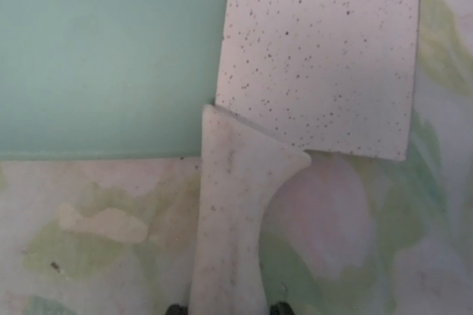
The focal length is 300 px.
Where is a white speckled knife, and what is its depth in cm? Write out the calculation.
Position in the image: (322, 5)
Edge pixels: (202, 128), (407, 143)
Span in the image = √((407 - 202)² + (143 - 128)²) = 206 px
Physical span ≈ 7.5 cm
Depth = focal length · physical span / span in the image = 300 · 7.5 / 206 = 10.9 cm
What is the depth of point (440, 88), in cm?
11.2
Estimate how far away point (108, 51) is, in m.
0.101
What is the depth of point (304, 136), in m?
0.107
